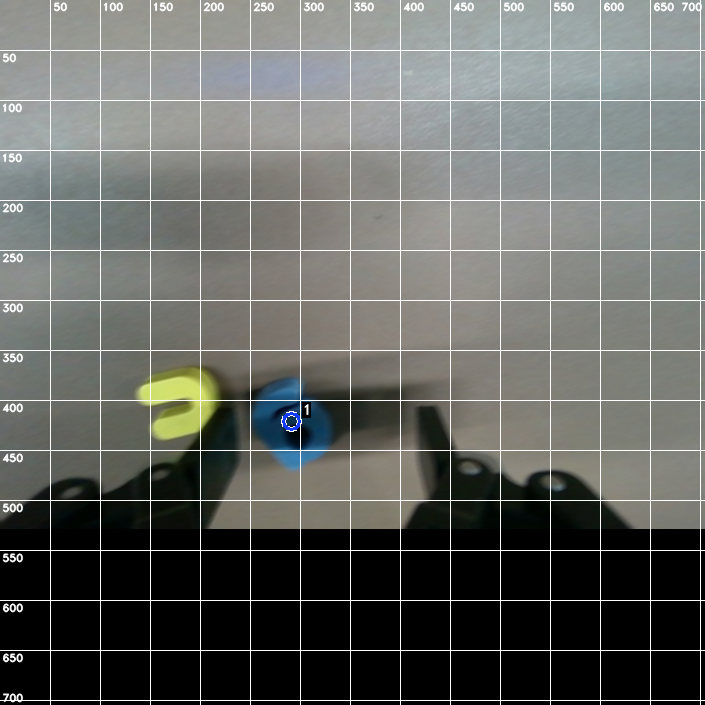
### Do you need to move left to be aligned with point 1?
Yes.

